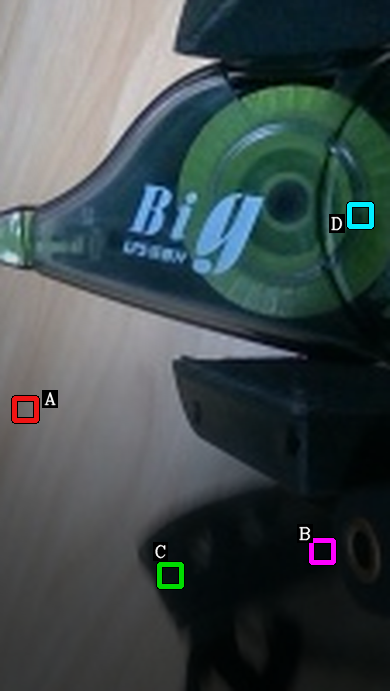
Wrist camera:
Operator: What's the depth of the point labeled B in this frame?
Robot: 15.7 cm
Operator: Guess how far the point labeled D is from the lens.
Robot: 8.1 cm
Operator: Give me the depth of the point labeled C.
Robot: 18.3 cm
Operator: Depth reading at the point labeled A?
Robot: 28.8 cm
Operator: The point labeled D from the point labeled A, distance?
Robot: 22.6 cm
